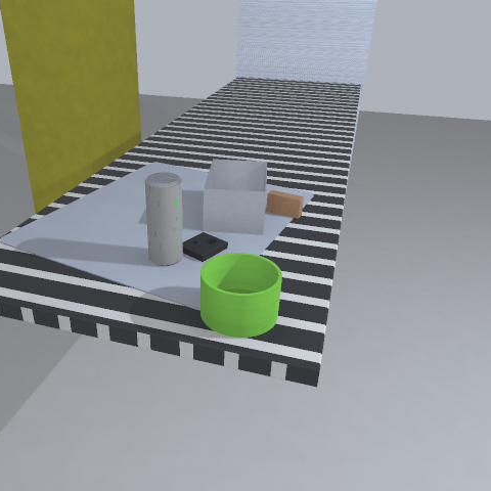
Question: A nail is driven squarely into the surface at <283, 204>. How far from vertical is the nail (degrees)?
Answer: 90

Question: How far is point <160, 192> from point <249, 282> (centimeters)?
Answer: 17.5

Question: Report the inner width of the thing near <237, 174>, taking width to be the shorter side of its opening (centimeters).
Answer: 9.9

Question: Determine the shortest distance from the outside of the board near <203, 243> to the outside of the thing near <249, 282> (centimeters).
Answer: 8.7

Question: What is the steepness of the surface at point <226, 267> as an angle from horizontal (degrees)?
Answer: 90

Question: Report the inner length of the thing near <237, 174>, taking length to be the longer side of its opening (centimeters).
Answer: 15.0

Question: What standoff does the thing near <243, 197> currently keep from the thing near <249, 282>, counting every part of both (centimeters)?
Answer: 17.7

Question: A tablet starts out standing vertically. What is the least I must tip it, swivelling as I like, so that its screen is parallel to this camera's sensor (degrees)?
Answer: 28

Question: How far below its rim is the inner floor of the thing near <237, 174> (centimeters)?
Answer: 7.6

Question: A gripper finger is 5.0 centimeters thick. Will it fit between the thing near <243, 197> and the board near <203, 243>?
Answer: No.

